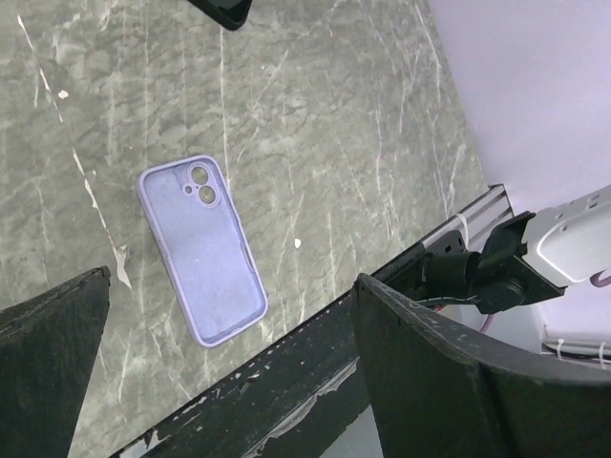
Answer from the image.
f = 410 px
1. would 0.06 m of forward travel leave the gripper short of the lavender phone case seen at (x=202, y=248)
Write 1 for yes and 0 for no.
1
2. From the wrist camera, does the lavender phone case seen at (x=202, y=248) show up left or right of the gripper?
Left
